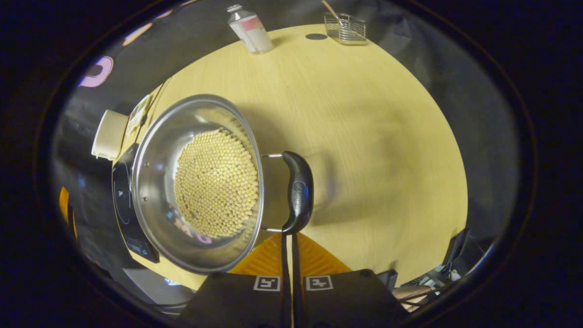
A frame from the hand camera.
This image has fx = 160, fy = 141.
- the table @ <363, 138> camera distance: 20 centimeters
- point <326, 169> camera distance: 20 centimeters
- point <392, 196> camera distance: 17 centimeters
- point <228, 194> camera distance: 21 centimeters
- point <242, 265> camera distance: 8 centimeters
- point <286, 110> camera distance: 22 centimeters
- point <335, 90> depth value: 22 centimeters
